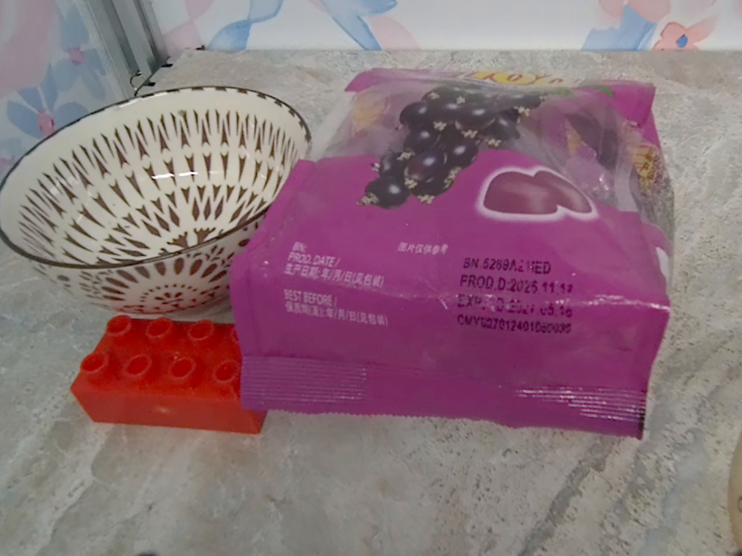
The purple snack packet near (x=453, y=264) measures 12.9 cm across.
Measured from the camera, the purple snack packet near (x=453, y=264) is 16.8 cm away.
